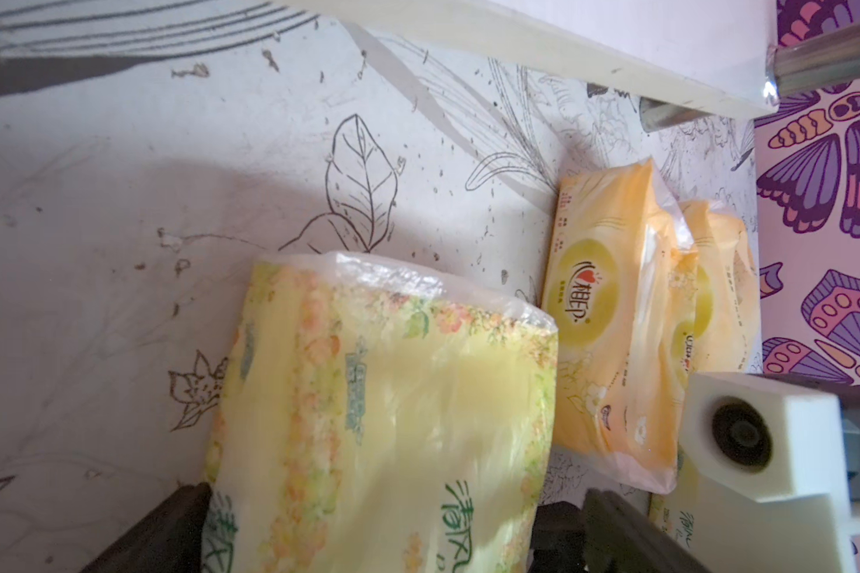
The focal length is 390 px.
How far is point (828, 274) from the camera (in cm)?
45.7
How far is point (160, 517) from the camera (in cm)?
7.9
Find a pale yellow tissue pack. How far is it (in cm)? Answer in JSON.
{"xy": [384, 399], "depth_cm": 8.8}
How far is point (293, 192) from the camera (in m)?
0.117
